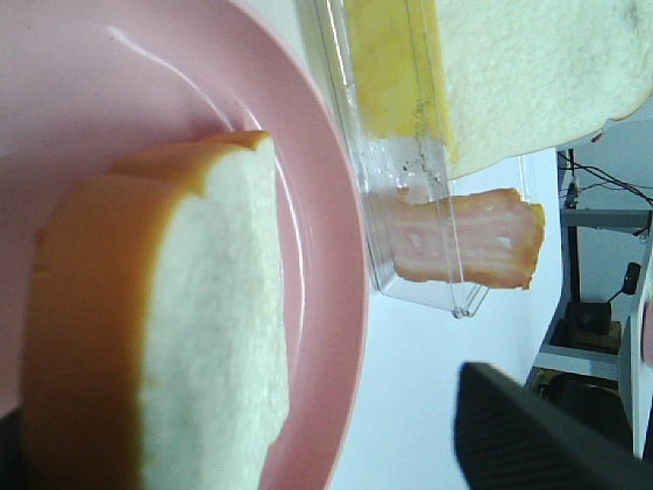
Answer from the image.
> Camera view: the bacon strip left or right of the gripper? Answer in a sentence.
Horizontally, the bacon strip is offset from the gripper to the right.
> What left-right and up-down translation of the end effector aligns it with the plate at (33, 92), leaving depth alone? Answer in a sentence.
To line the gripper up with the plate, it should move 6.2 cm left and 5.8 cm up.
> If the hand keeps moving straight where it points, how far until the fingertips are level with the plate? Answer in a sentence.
Ignoring sideways offset, the plate is ahead of the fingertips along the tool axis by 5.4 cm.
